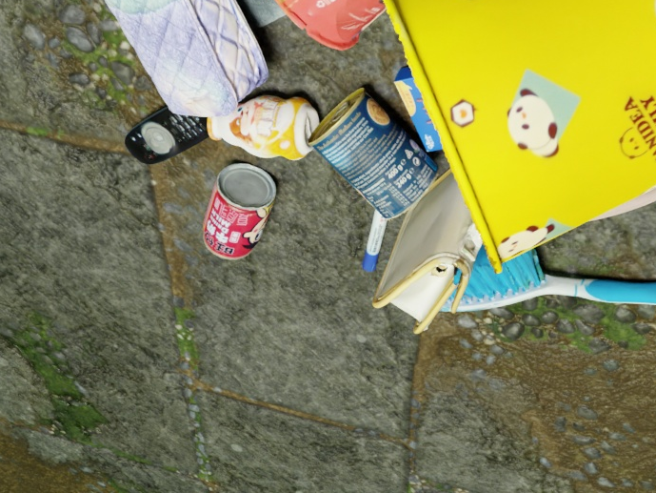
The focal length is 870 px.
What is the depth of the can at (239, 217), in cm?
96.1
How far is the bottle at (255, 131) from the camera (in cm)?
87.6
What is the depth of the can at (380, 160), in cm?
84.4
